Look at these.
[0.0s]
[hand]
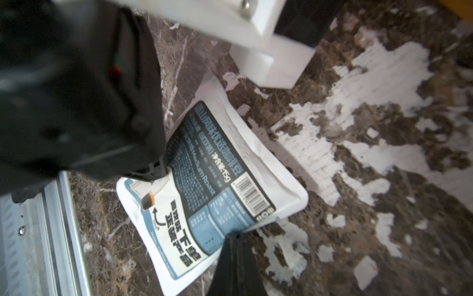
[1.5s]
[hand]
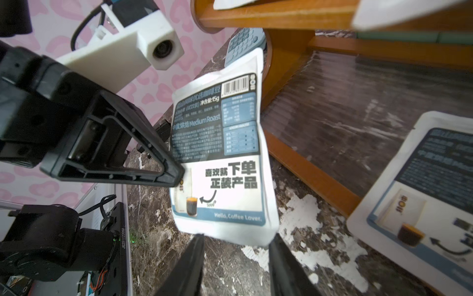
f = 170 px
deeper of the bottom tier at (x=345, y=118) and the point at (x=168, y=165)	bottom tier at (x=345, y=118)
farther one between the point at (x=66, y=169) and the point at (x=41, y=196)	point at (x=41, y=196)
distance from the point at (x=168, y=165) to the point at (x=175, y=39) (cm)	9.5
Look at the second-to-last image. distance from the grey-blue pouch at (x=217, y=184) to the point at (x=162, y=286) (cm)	8.4
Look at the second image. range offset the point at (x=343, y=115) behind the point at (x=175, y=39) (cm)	7.5
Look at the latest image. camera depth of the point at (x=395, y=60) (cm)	19.5
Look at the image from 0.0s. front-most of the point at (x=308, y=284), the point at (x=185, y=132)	point at (x=308, y=284)
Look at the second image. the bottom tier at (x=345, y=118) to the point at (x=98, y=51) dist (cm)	25.3
